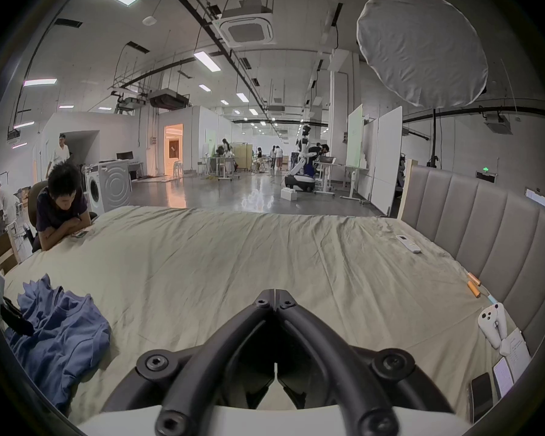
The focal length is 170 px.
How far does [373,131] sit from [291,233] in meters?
3.427

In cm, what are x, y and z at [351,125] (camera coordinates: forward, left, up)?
(358.2, -193.7, 230.2)

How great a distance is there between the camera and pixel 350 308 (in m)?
0.323

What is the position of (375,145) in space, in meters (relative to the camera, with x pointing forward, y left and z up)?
(2.767, -1.999, 1.411)

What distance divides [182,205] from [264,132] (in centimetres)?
494.9

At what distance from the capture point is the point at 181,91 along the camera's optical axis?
5169 millimetres

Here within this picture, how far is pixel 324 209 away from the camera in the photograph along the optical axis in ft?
9.080

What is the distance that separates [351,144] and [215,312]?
4.334 metres

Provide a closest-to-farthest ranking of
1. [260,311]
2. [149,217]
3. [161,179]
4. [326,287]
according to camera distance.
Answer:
[260,311] < [326,287] < [149,217] < [161,179]

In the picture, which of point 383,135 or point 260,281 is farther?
point 383,135

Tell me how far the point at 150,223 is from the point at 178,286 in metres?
0.524

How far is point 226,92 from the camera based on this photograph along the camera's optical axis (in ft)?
19.112

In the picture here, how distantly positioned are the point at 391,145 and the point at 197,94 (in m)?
7.366

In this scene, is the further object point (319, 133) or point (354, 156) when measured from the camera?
point (319, 133)

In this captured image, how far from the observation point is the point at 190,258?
0.480 metres

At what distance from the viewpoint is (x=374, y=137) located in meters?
2.778

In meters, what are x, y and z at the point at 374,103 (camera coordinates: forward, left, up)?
(4.833, -3.814, 4.327)

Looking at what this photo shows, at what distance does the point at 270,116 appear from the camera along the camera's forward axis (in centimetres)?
649.6

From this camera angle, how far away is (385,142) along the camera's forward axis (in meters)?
2.338

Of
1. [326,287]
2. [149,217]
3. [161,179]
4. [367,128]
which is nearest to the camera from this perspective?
[326,287]

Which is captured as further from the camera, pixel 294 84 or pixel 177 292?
pixel 294 84

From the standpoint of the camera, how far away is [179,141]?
6.018 m

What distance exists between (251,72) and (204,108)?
237.8 centimetres
